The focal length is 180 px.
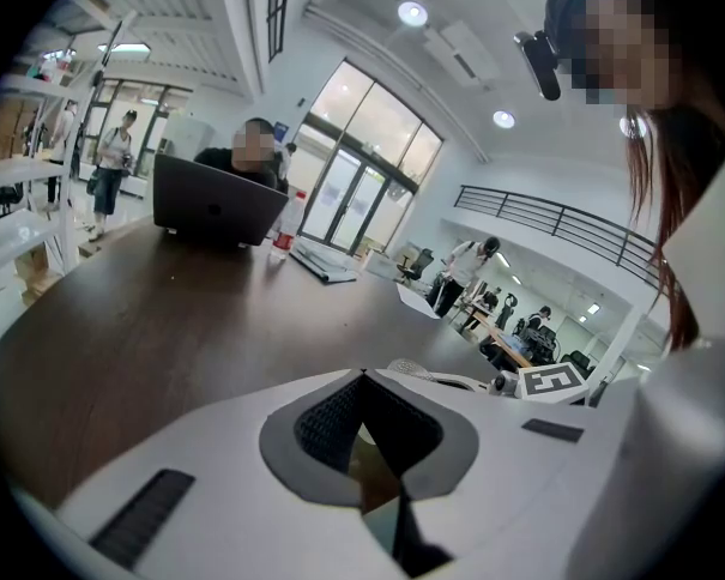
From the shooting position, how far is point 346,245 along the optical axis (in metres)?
4.690

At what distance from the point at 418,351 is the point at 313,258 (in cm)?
47.0

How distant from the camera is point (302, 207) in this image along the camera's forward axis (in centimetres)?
52.1

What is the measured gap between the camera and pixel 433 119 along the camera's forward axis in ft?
11.482

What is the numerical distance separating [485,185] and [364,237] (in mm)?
3829

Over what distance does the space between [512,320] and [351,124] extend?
6345mm

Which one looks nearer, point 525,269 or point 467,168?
point 525,269

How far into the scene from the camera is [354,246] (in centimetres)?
474.5

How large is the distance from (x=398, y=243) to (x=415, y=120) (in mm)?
3442

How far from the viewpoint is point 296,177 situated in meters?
3.436

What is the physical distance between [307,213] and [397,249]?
2.563 m

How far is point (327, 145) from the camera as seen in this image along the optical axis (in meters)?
3.321

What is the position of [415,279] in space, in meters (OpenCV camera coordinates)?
(1.238, -0.236, 4.166)

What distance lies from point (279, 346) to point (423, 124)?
5941mm

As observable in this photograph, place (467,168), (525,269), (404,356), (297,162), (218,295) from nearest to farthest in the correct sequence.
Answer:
(218,295) → (404,356) → (297,162) → (525,269) → (467,168)

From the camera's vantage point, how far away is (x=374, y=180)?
4.103m

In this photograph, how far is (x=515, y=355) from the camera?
1.058 meters

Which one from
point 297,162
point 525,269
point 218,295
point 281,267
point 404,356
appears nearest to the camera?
point 218,295

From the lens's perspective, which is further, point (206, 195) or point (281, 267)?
point (281, 267)

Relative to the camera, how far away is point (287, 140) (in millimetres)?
2787

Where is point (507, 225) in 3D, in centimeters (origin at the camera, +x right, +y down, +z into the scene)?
(353.7, -153.0, 358.9)

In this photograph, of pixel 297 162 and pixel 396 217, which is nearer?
pixel 297 162

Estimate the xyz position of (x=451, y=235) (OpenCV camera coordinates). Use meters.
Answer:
(2.913, -1.774, 5.468)
